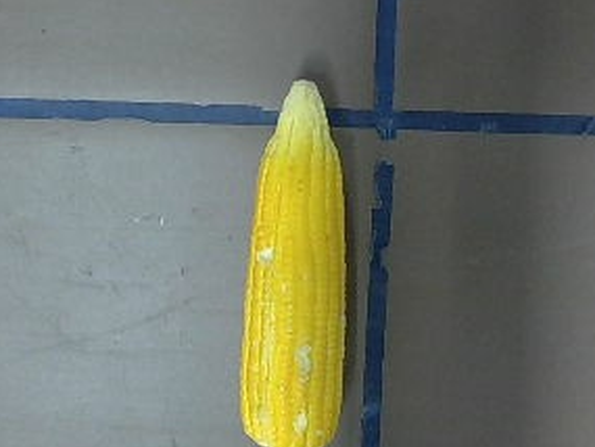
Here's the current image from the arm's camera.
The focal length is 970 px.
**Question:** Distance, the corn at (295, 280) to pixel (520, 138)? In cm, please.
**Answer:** Approx. 13.8 cm.

